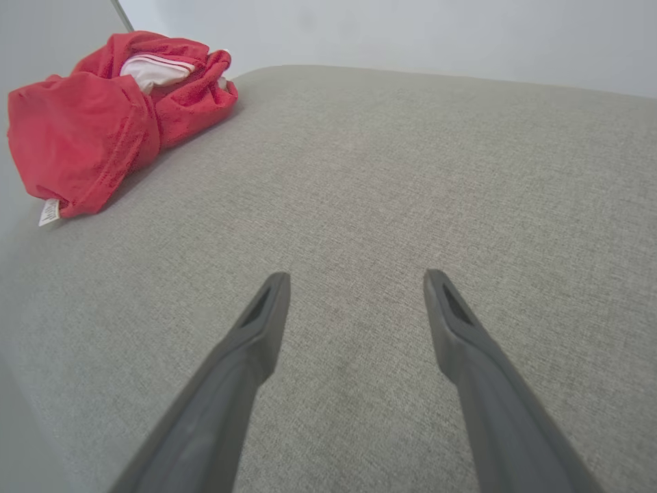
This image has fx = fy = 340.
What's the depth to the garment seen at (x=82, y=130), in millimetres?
319mm from the camera.

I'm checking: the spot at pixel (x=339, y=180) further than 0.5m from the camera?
no

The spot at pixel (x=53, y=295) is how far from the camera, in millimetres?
I'd estimate 285mm.

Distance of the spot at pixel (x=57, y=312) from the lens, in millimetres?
I'd say 270mm.

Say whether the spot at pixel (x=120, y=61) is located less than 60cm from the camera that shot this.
yes

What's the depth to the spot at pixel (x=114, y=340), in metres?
0.23m from the camera.

